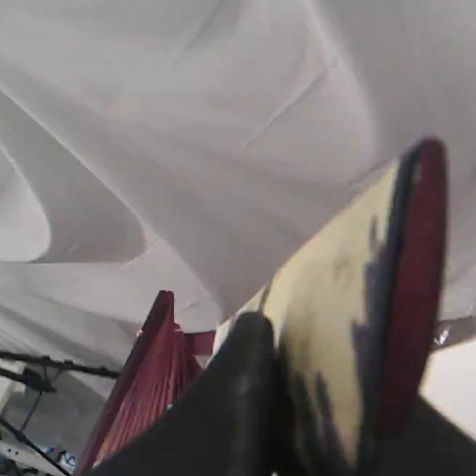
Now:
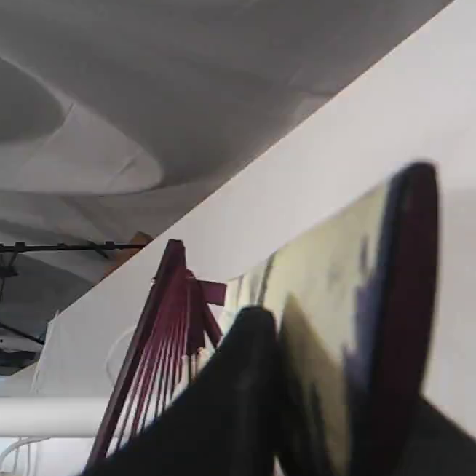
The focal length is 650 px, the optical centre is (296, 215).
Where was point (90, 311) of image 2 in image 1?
hidden
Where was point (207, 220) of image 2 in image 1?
hidden
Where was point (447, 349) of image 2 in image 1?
out of view
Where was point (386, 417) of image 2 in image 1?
on the gripper
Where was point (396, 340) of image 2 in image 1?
on the gripper
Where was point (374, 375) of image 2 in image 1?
on the gripper
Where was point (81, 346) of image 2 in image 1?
out of view
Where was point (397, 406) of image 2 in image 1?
on the gripper
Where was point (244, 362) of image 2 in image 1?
on the gripper
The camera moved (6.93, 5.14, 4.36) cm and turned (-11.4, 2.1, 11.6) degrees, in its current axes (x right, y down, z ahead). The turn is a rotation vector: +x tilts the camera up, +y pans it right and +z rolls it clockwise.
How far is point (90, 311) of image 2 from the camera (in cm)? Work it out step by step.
Same point in image 1: hidden, so can't triangulate
Estimated depth ≈ 93.7 cm
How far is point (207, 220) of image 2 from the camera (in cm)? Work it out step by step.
Same point in image 1: hidden, so can't triangulate
Estimated depth ≈ 68.9 cm
